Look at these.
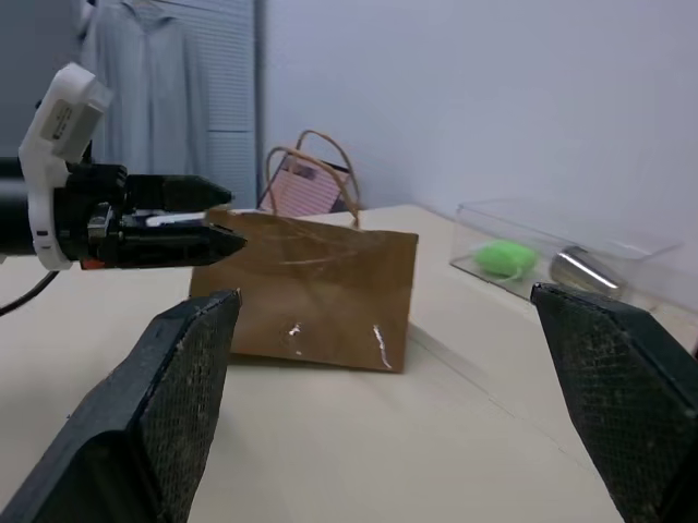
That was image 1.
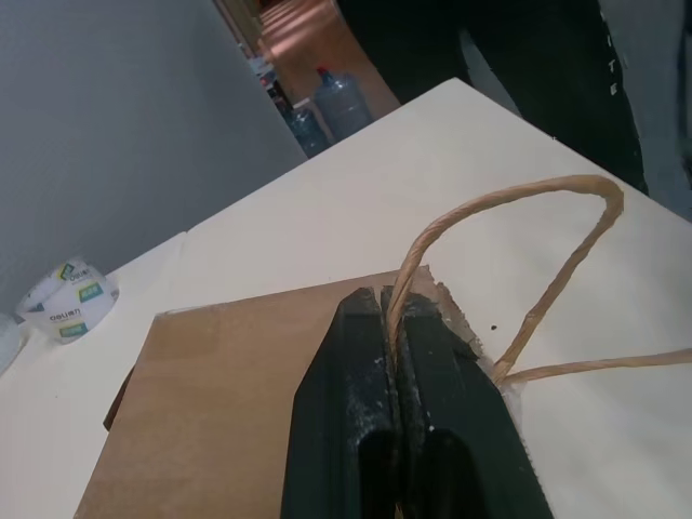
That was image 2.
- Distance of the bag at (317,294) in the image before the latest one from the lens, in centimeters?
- Around 38.6cm
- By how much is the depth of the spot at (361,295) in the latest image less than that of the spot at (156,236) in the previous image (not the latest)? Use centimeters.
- 15.9cm
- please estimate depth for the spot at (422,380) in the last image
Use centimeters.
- Around 6.3cm
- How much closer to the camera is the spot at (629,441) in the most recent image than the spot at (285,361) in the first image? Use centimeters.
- 22.4cm
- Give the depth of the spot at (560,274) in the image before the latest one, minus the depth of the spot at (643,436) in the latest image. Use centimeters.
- 39.8cm
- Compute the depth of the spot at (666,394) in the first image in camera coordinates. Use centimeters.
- Around 6.1cm
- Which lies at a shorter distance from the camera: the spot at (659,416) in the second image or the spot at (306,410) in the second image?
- The spot at (306,410) in the second image
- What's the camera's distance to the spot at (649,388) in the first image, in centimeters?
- Around 6.4cm
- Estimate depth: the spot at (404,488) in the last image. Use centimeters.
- Around 6.4cm
